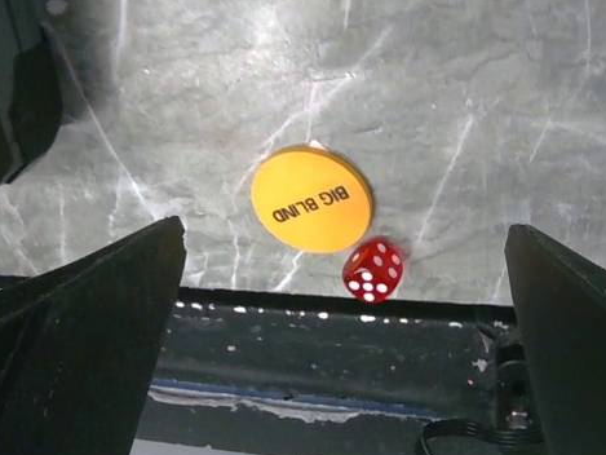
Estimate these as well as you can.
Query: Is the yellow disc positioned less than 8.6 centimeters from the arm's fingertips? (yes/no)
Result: yes
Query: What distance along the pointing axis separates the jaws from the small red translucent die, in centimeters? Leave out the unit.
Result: 2.6
